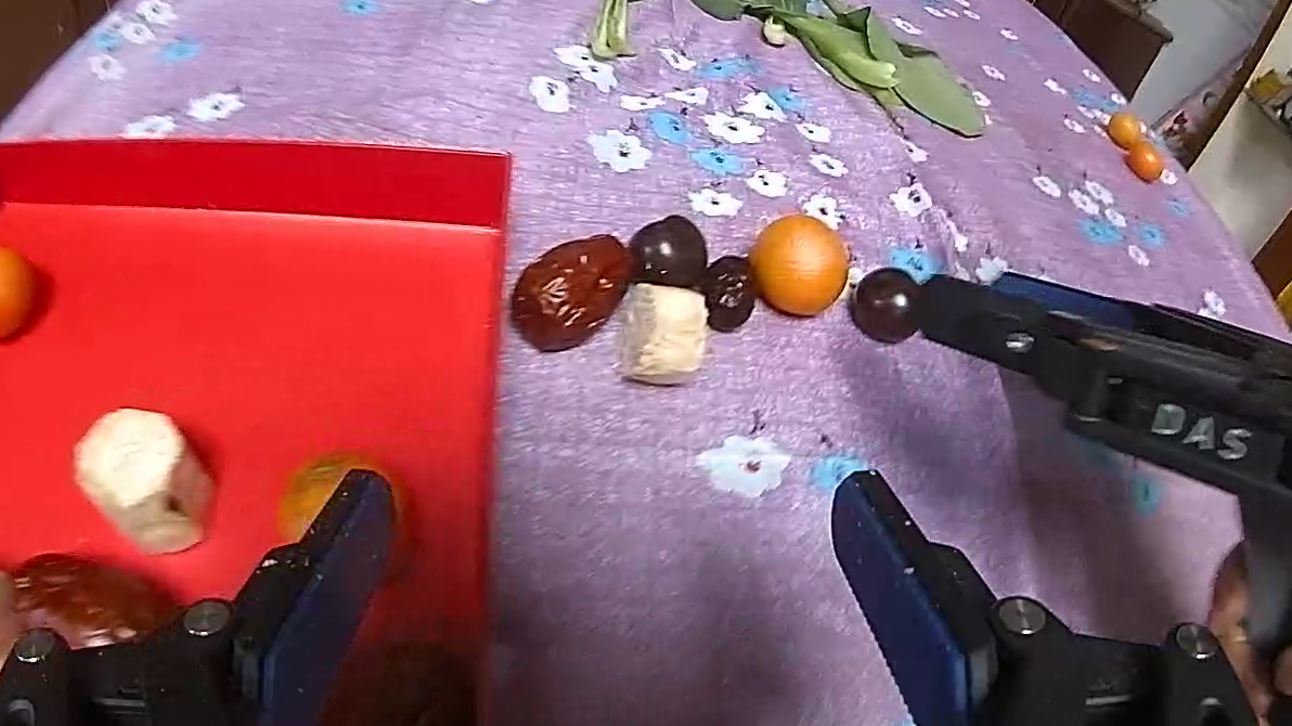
1. Which of the two, the dark round fruit or the pale chunk, is further from the camera? Reply in plain English.
It's the dark round fruit.
2. depth from camera for the red tray
Reply in plain English.
The red tray sits about 206 millimetres away.
3. What's the physical length of the red date? Reply in plain English.
44 millimetres, roughly.
4. What width must the gripper clear to close on the red date? Reply in plain English.
It measures about 28 millimetres.
5. Tell me how far into the scene the red date sits, measured from the camera. Reply in plain English.
198 millimetres, roughly.
